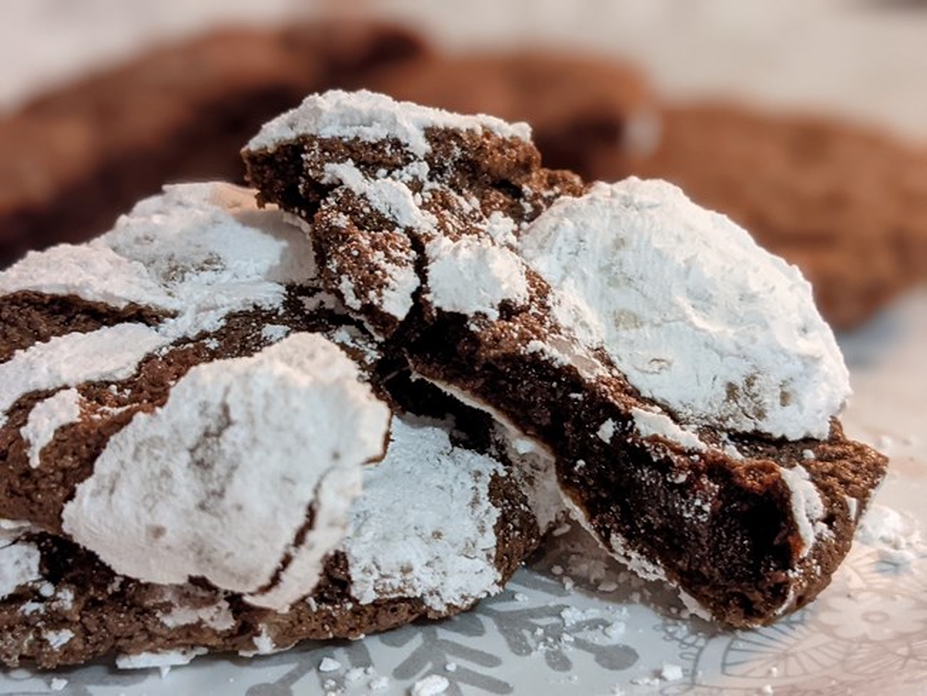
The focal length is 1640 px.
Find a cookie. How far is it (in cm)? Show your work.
Pixel: (564, 320)
Edge pixels: (295, 109), (849, 536)
Size in pixels = sqrt((849 - 295)^2 + (536 - 109)^2) = 699 px
True size: about 6.0 cm
Depth = focal length * true size / size in pixels = 1640 * 6.0 / 699 = 14.1 cm
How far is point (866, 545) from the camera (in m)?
0.151
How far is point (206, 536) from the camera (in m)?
0.127
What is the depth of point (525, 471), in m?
0.146
